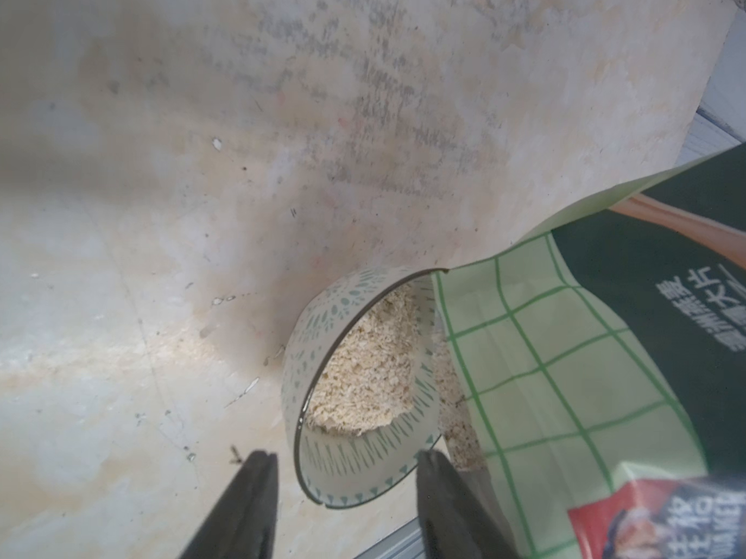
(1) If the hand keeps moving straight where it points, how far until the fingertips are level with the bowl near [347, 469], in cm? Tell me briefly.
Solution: The approach-axis offset between the TCP and the bowl near [347, 469] is 5.8 centimetres.
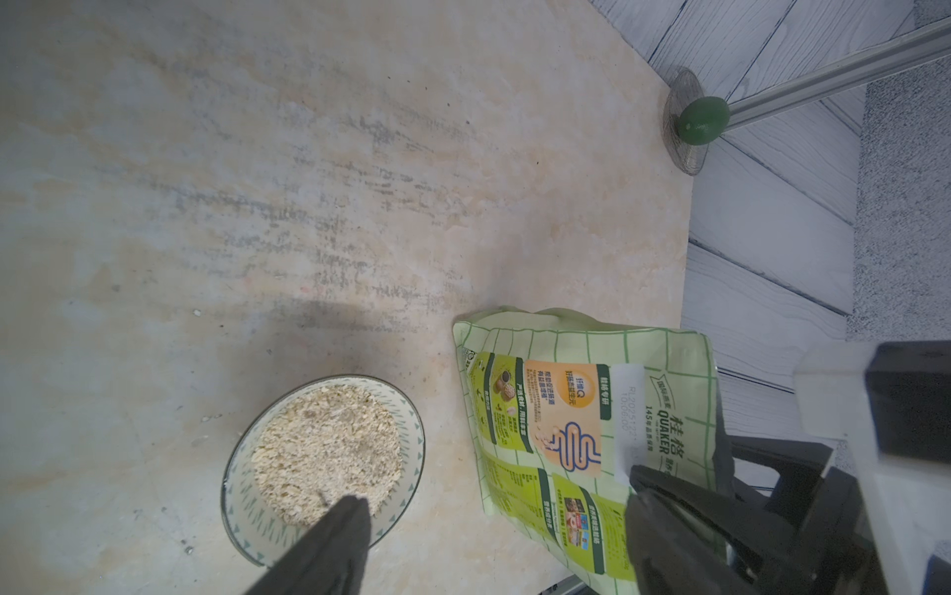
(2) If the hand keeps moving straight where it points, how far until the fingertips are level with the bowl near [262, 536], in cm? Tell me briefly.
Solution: The approach-axis offset between the TCP and the bowl near [262, 536] is 5.7 centimetres.
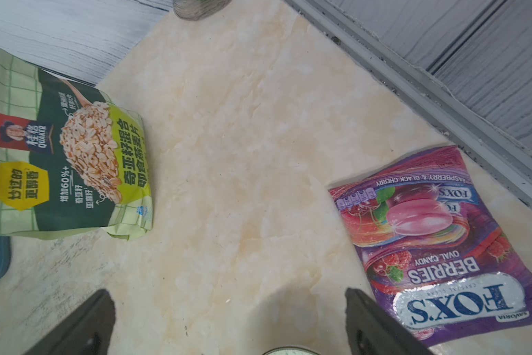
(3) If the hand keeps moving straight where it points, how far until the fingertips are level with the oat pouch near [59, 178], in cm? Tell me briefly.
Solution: The approach-axis offset between the TCP and the oat pouch near [59, 178] is 16.0 centimetres.
